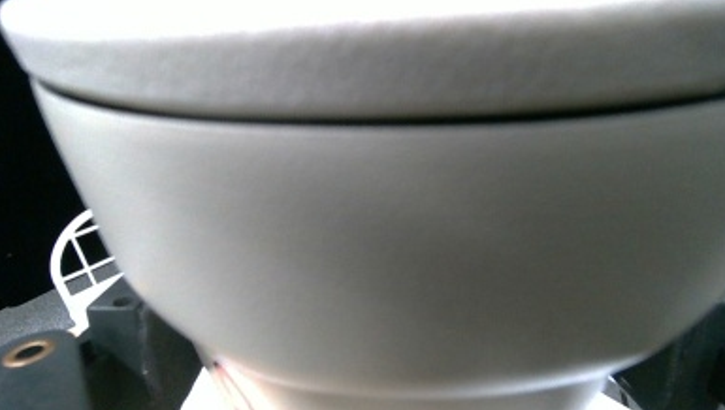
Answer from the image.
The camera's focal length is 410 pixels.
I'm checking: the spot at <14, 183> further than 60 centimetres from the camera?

Yes

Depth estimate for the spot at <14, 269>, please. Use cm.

120 centimetres

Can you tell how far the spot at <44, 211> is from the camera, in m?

1.19 metres

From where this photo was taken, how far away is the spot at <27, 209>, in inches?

45 inches

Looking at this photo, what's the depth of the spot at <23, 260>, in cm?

121 centimetres

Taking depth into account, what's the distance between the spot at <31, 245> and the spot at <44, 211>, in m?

0.12 metres

